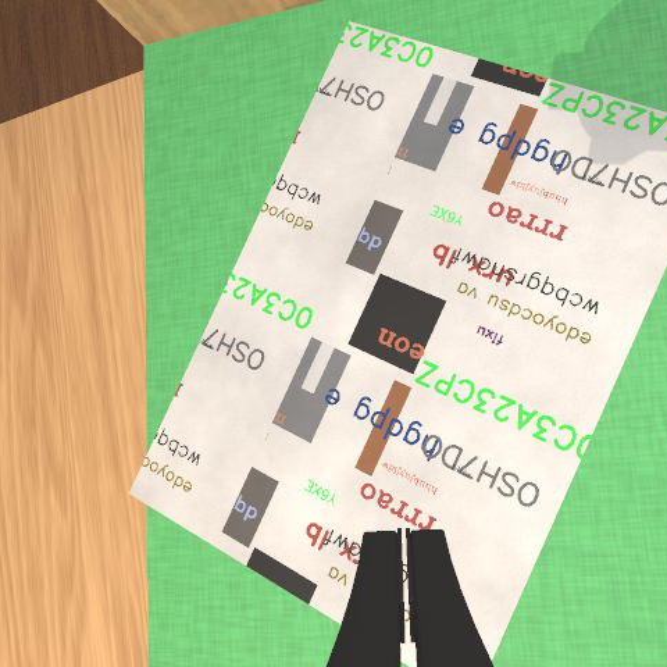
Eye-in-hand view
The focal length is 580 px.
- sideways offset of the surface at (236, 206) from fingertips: 9 cm to the left
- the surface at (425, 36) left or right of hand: Right
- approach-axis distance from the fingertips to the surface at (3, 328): 26 cm
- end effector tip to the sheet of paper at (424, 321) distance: 20 cm
